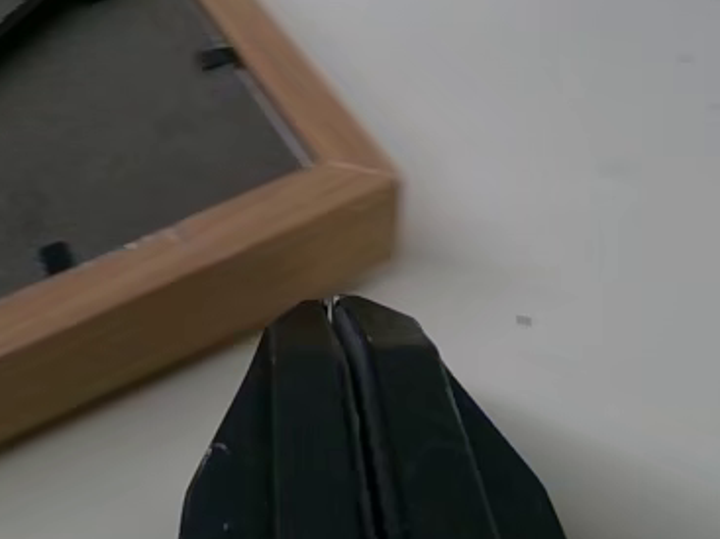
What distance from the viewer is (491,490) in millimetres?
66

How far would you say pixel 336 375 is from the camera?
0.074 metres

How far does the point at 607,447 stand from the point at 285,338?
6.0 centimetres

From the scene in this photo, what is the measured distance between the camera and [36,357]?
10.3 cm

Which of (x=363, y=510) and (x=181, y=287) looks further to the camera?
(x=181, y=287)

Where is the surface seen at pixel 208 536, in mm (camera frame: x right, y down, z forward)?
(-12, 21, 61)

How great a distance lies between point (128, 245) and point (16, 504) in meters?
0.043

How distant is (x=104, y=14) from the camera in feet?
0.485

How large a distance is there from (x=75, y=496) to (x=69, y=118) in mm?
64

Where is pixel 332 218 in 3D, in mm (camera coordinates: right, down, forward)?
(-4, -8, 116)

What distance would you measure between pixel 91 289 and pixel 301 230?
0.103ft

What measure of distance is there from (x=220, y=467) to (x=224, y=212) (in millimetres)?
55

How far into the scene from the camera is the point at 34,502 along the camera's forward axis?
11.1cm

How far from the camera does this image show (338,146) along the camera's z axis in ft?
0.406

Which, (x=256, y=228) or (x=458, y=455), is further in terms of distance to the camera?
(x=256, y=228)

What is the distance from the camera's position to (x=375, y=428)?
68 millimetres

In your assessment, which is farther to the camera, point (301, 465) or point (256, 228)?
point (256, 228)

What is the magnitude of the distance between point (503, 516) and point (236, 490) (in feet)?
0.071

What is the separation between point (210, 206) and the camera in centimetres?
11.7

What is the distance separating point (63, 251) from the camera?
4.41 inches

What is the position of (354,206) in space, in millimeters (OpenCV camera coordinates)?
(-1, -9, 117)
